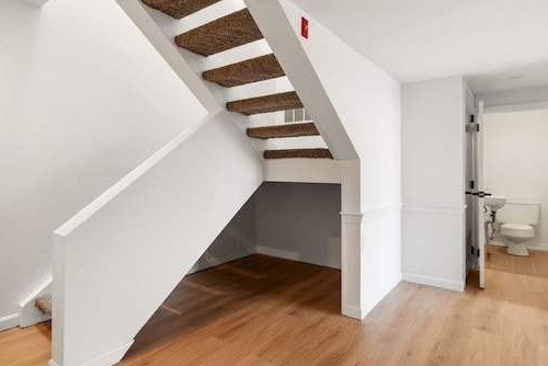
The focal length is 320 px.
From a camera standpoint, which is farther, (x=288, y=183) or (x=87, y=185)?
(x=288, y=183)

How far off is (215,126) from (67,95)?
4.10 feet

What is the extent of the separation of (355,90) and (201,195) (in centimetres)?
145

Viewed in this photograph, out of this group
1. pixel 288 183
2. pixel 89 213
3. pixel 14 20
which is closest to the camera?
pixel 89 213

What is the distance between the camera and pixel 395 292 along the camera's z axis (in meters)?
3.29

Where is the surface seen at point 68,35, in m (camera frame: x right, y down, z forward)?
(-1.67, -1.20, 2.49)

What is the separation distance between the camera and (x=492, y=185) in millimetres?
5306

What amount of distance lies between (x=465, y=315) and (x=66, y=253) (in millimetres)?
2952

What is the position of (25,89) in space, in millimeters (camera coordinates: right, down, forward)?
(-1841, -696, 2279)

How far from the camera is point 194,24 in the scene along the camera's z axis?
2.23 metres

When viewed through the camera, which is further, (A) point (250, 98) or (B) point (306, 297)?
(B) point (306, 297)

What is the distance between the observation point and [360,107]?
103 inches

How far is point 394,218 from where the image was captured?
11.1 feet

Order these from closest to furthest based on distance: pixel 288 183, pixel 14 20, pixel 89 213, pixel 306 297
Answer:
pixel 89 213, pixel 14 20, pixel 306 297, pixel 288 183

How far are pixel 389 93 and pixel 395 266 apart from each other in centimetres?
177

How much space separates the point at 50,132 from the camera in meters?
2.43

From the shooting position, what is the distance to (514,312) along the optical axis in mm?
2854

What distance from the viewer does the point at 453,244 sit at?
11.0 ft

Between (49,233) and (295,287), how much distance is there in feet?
7.45

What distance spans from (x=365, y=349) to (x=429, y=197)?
1847mm

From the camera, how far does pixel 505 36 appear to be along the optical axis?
2.34m

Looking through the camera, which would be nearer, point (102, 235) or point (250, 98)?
point (102, 235)

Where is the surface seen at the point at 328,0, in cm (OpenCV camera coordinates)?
(31, -107, 185)
